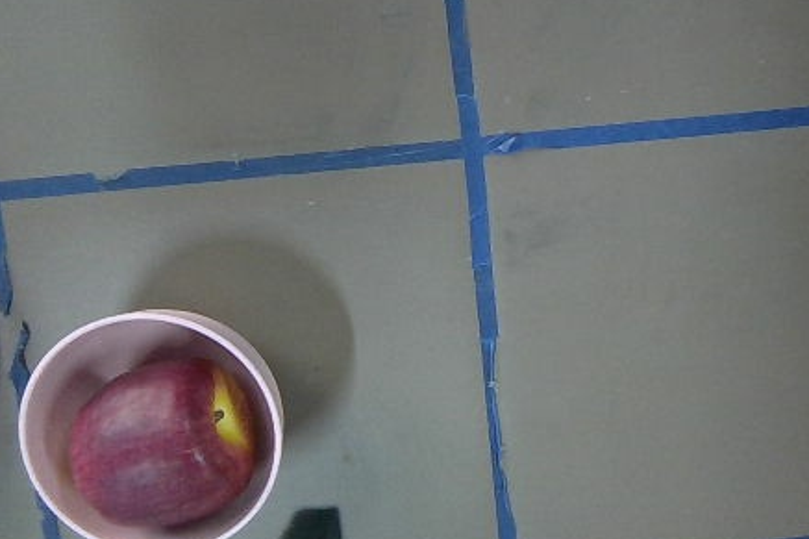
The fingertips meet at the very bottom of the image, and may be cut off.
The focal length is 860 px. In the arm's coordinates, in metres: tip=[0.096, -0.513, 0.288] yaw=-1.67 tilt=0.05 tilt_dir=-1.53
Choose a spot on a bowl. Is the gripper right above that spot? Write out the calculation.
Bowl: at (113, 345)
Spot straight below the gripper: (537, 272)
Gap right in the picture ≈ -0.210 m
Gap up in the picture ≈ -0.028 m
Picture right, in the arm's axes = (cos(yaw), sin(yaw)) = (cos(-1.67), sin(-1.67)) = (-0.099, -0.995)
Picture up, in the arm's axes = (-sin(yaw), cos(yaw)) = (0.995, -0.099)
Move = gap right · picture right + gap up · picture up = -0.210 · (-0.099, -0.995) + (-0.028) · (0.995, -0.099) = (-0.007, 0.212) m
Target = tip + move = (0.096, -0.513) + (-0.007, 0.212) = (0.089, -0.301) m
Distance to move = √((-0.007)² + 0.212²) = 0.212 m
Lined up (within 0.02 m)? 0.212 ≥ 0.02, so no
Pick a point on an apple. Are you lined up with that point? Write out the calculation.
Apple: at (163, 443)
Spot straight below the gripper: (537, 272)
Gap right in the picture ≈ -0.171 m
Gap up in the picture ≈ -0.062 m
Picture right, in the arm's axes = (cos(yaw), sin(yaw)) = (cos(-1.67), sin(-1.67)) = (-0.099, -0.995)
Picture up, in the arm's axes = (-sin(yaw), cos(yaw)) = (0.995, -0.099)
Move = gap right · picture right + gap up · picture up = -0.171 · (-0.099, -0.995) + (-0.062) · (0.995, -0.099) = (-0.045, 0.176) m
Target = tip + move = (0.096, -0.513) + (-0.045, 0.176) = (0.051, -0.337) m
Distance to move = √((-0.045)² + 0.176²) = 0.182 m
Lined up (within 0.02 m)? 0.182 ≥ 0.02, so no
